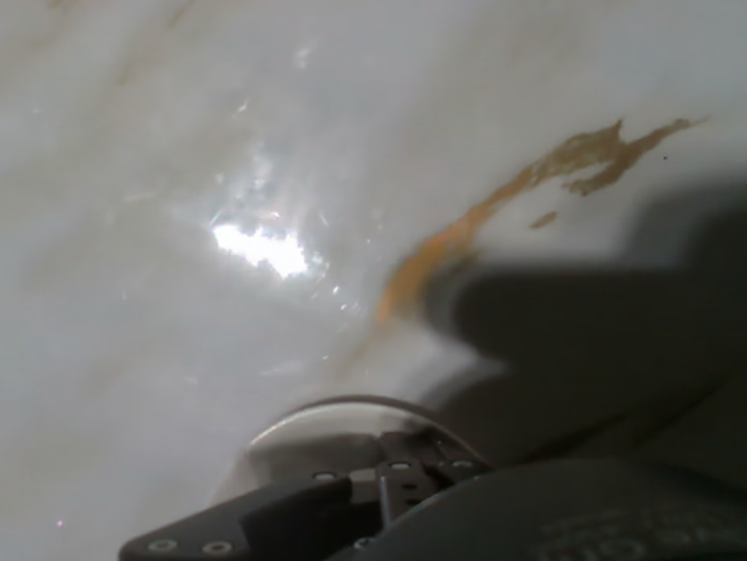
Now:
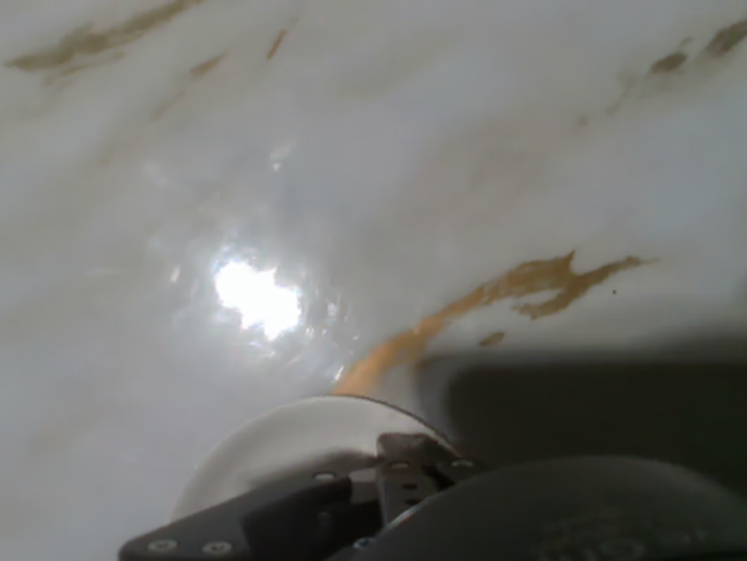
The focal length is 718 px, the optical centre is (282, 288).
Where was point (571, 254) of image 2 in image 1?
[618, 123]
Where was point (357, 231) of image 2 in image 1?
[393, 125]
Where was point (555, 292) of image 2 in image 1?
[604, 165]
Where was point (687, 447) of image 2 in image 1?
out of view
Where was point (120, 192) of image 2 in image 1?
[144, 111]
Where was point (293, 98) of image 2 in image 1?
out of view
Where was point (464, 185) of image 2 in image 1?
[501, 63]
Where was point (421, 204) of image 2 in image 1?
[457, 89]
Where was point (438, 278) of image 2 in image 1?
[482, 164]
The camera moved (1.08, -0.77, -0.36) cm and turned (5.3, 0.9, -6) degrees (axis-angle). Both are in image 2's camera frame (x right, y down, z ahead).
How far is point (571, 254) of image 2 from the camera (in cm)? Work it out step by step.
In image 1: (618, 123)
Lens distortion: small
Corrected for the turn = (618, 123) rotated by (-5.3, -0.9, 6) degrees = (611, 227)
Disparity in x = 611 - 571 = 40 px
Pixels from centre = 611 - 282 = 329 px
Depth = (focal length · move right - pixels from centre · move ahead) / disparity = (718 · 1.08 - 329 · (-0.36)) / 40 = (775.44 - (-118.44)) / 40 = 893.88 / 40 = 22.3 cm
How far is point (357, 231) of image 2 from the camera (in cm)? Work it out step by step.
In image 1: (393, 125)
Lens distortion: small
Corrected for the turn = (393, 125) rotated by (-5.3, -0.9, 6) degrees = (393, 205)
Disparity in x = 393 - 357 = 36 px
Pixels from centre = 393 - 282 = 111 px
Depth = (focal length · move right - pixels from centre · move ahead) / disparity = (718 · 1.08 - 111 · (-0.36)) / 36 = (775.44 - (-39.96)) / 36 = 815.4 / 36 = 22.6 cm
